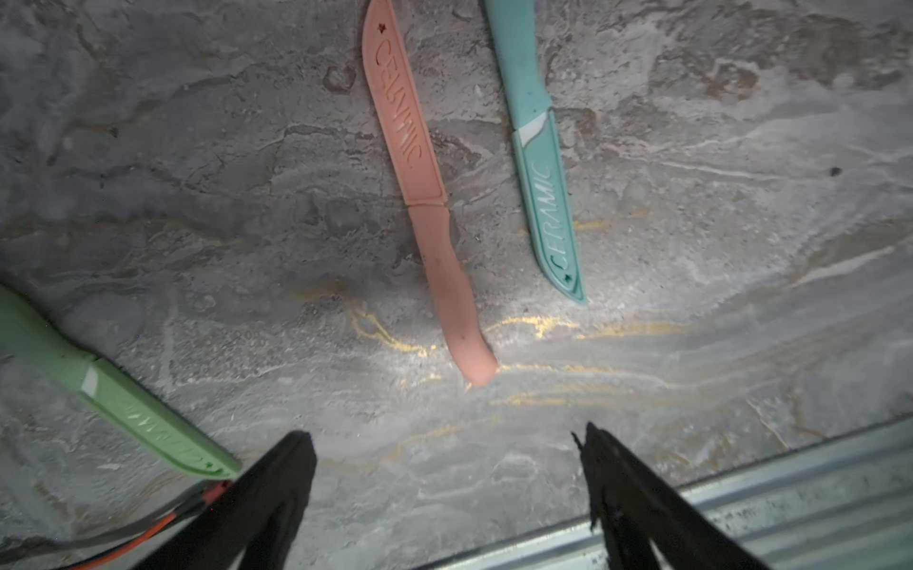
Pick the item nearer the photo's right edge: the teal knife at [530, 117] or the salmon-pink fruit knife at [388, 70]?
the teal knife
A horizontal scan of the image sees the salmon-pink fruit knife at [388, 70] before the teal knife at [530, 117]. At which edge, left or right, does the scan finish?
right
